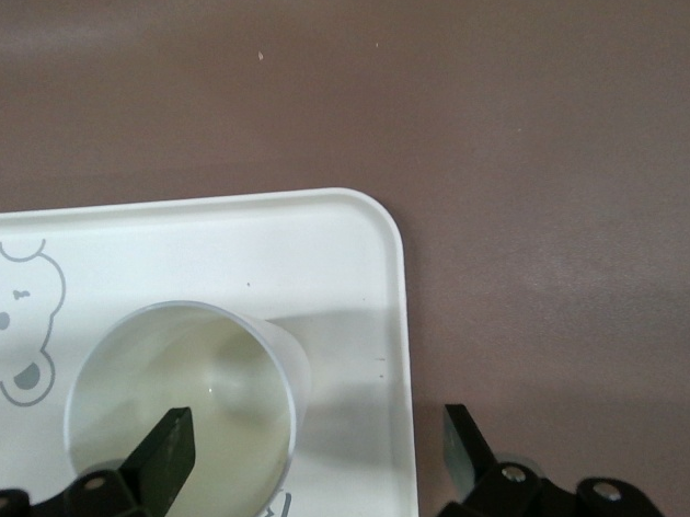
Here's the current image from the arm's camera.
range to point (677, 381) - 0.197m
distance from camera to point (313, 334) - 0.214m
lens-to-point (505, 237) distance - 0.212m
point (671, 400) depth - 0.196m
